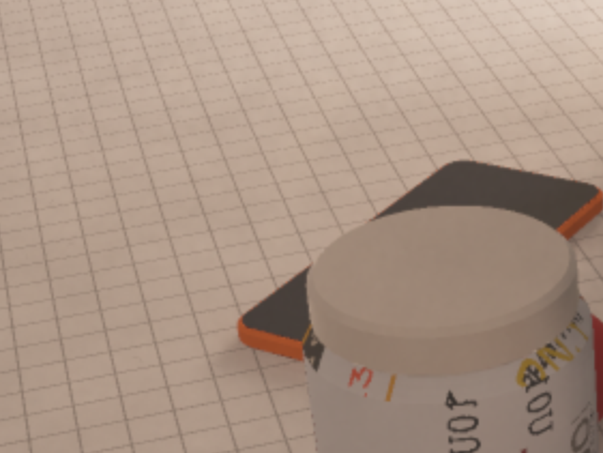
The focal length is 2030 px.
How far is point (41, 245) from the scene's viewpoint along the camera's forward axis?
83.1 centimetres

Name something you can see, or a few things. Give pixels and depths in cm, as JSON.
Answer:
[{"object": "jar", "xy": [456, 426], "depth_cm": 52.6}]

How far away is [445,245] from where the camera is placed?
0.559 m

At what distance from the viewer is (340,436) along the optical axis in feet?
1.792

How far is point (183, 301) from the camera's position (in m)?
0.774
